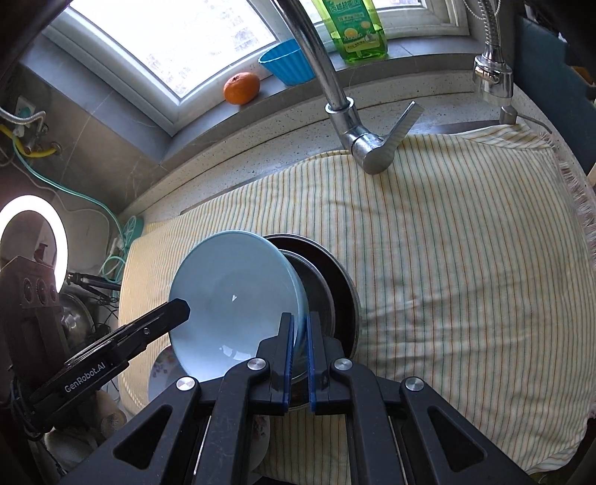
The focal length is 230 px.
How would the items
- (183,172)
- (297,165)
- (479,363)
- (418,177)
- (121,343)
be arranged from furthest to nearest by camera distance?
(183,172), (297,165), (418,177), (479,363), (121,343)

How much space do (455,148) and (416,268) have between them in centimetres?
16.5

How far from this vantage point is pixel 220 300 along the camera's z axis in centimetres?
16.4

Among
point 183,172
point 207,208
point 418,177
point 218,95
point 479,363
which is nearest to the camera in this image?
point 479,363

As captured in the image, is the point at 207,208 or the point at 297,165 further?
the point at 207,208

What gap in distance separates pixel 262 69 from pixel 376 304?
493 mm

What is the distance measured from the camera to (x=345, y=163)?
0.275 m

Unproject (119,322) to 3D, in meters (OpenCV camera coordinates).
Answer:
(-0.433, 0.151, 0.416)

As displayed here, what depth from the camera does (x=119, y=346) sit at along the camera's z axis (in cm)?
9.6

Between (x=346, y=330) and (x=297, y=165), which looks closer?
(x=346, y=330)

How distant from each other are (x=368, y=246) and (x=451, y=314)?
10.9cm

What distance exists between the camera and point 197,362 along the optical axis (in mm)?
144

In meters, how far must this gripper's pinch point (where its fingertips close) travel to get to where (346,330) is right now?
0.037

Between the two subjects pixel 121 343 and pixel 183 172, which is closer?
pixel 121 343

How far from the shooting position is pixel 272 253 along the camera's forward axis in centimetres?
13.7

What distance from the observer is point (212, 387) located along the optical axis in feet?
0.221

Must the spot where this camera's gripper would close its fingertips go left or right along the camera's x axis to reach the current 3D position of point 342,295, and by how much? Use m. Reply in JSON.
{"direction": "right", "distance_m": 0.029}

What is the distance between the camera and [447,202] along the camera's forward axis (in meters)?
0.204

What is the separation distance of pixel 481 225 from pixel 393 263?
4.23 inches

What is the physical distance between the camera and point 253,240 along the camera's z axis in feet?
0.465

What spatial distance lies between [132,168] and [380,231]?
1.955 ft

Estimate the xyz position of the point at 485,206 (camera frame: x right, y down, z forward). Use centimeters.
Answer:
(19.8, -5.7, 18.2)

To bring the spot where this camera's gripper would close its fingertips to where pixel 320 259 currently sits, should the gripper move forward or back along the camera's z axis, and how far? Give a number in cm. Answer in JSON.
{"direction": "forward", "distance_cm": 3.9}

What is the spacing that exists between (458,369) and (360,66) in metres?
0.438

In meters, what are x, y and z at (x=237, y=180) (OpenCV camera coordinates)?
(-0.121, -0.154, 0.418)

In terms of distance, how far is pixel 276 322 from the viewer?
14.8cm

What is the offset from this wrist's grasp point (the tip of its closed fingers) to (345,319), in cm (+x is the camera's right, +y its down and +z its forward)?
(3.0, 0.4, 2.2)
